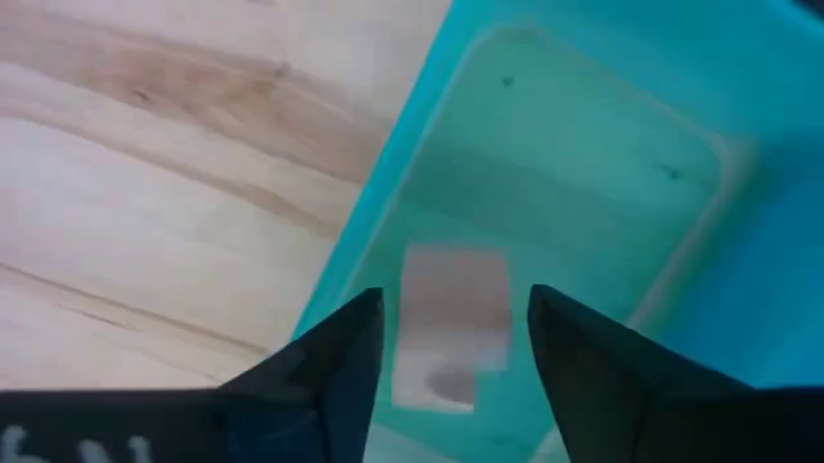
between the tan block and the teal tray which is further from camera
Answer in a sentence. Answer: The teal tray is farther.
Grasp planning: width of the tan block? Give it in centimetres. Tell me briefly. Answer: Just about 2.8 cm.
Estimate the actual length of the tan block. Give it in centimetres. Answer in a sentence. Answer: I'd put the tan block at 4.6 cm.
